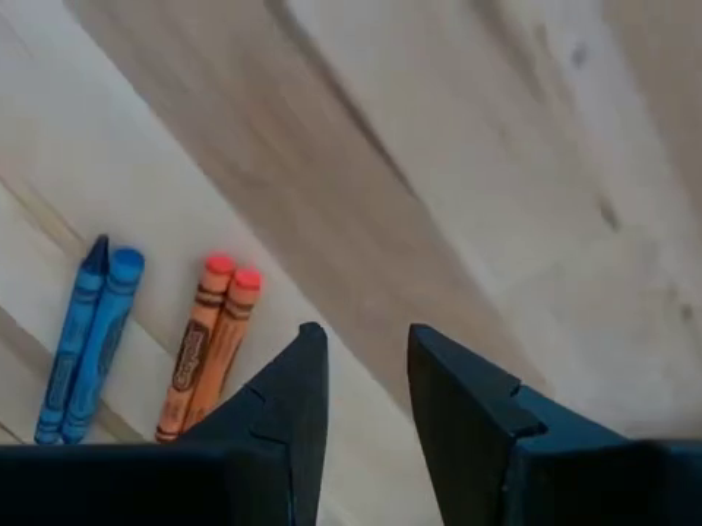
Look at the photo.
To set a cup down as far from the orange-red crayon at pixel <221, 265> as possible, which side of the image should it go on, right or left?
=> Right
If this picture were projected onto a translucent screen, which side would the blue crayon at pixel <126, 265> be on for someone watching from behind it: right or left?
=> Right
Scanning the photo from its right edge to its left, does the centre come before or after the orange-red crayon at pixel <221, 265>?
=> Before
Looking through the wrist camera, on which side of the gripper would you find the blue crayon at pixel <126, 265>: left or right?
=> Left
